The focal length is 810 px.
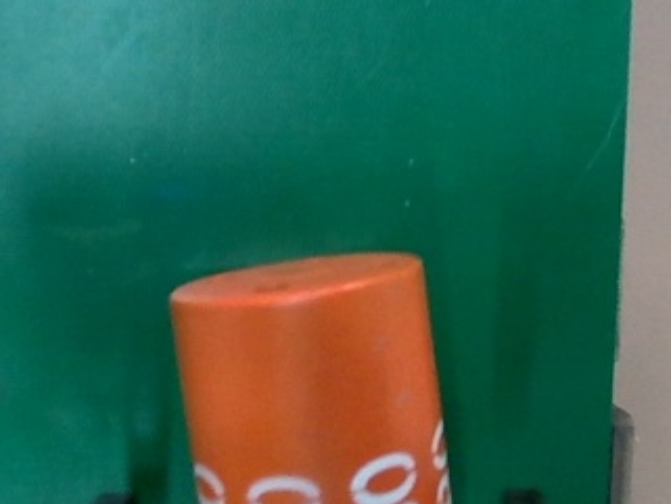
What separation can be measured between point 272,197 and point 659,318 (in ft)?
0.503

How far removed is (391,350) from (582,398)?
0.209ft

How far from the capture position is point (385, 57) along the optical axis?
161 mm

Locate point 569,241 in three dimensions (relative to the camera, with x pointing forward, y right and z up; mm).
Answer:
(172, 50, 2)

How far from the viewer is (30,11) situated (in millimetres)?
151

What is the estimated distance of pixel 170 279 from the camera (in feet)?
0.532

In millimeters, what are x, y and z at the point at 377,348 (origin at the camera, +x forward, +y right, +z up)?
(131, 7, -15)

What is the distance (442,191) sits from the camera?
16.7 centimetres

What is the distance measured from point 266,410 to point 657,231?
0.172 m

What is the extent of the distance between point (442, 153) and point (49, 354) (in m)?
0.087

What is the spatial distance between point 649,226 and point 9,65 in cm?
19.1

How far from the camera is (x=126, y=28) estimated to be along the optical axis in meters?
0.154

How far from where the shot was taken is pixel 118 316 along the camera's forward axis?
162mm

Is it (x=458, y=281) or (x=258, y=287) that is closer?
(x=258, y=287)

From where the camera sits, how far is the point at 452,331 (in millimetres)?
170

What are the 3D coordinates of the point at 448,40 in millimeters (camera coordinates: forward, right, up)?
(162, 23, 43)

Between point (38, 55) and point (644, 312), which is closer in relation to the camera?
point (38, 55)

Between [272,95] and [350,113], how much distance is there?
16 mm

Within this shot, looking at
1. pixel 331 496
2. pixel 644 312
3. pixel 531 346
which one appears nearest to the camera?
pixel 331 496

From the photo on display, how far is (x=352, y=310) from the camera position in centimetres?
12.8

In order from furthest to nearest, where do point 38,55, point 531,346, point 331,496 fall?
point 531,346 > point 38,55 > point 331,496

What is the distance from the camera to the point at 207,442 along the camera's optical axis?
0.440 ft

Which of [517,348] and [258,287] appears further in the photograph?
[517,348]
